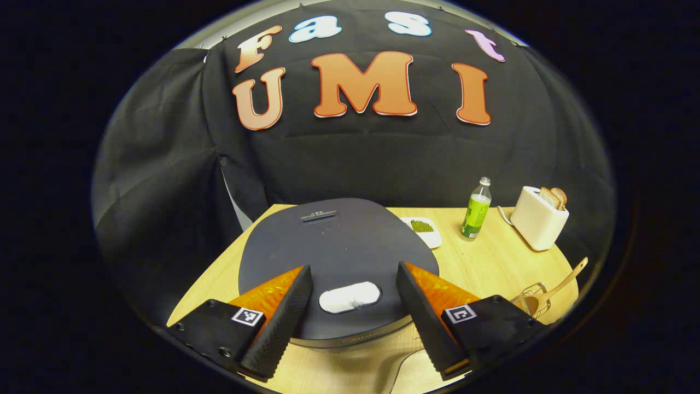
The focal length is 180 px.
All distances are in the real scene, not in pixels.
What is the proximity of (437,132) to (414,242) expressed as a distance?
0.540 m

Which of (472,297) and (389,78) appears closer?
(472,297)

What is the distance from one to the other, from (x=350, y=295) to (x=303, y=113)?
68.4 cm

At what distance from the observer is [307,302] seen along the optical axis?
0.392 ft

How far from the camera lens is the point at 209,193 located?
74.1 cm

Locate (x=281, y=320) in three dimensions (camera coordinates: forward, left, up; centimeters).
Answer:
(6.9, 3.8, -7.6)

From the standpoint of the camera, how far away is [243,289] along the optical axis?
12.7cm

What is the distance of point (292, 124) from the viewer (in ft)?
2.039

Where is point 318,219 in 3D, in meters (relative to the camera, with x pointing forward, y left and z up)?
(0.241, 0.044, -0.031)

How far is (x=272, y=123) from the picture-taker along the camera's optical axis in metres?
0.641

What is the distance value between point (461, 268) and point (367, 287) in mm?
342

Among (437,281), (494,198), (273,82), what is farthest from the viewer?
(494,198)

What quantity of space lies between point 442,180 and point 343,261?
23.90 inches

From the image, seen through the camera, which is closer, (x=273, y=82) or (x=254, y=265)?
(x=254, y=265)

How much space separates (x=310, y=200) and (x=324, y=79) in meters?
0.600

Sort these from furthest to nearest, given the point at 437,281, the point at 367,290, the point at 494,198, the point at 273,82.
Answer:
the point at 494,198
the point at 273,82
the point at 367,290
the point at 437,281

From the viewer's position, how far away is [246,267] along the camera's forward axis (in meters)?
0.155

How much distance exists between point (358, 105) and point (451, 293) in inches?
24.93

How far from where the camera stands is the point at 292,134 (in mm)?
648

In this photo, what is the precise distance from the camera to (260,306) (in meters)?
0.076

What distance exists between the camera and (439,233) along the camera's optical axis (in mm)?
466

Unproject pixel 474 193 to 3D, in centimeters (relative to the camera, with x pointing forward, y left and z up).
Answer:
(38.9, -34.0, 1.9)
